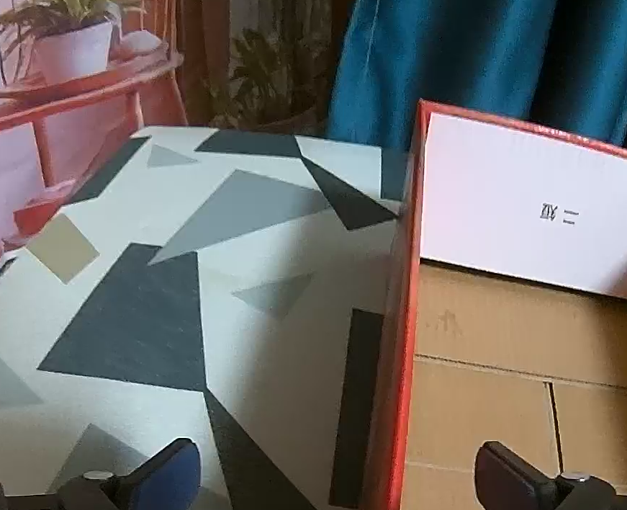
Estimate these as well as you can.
Query: From where this photo was taken, how far away is pixel (502, 289)? Answer in a sentence.
Result: I'd say 14.3 inches.
Query: From where this photo was taken, how far away is pixel (59, 423)? Tell me briefly.
Result: Depth: 10.2 inches.
Query: Measured from the camera, is pixel (52, 41) farther than pixel (473, 130)?
Result: Yep.
Query: Along the camera's depth axis, how much farther is pixel (255, 308) than pixel (608, 428)? Tell me briefly.
Result: 2.7 inches farther.
Query: Pixel (227, 369): less than 30 inches from camera?
Result: Yep.
